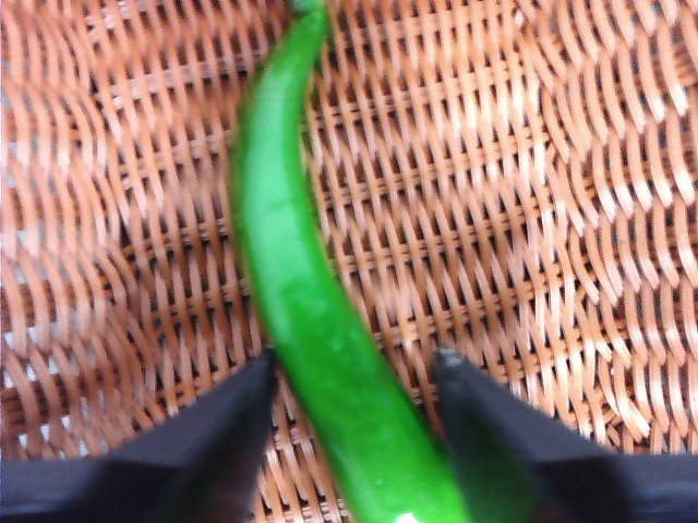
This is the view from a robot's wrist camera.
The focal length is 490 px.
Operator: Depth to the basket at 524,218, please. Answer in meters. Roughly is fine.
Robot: 0.16 m
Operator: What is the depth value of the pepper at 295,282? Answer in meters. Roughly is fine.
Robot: 0.12 m
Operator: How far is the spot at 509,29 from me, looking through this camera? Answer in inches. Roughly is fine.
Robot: 6 in
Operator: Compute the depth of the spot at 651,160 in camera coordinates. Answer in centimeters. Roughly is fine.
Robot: 15 cm
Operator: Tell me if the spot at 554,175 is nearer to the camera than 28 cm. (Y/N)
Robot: Y
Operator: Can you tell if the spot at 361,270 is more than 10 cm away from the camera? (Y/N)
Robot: Y
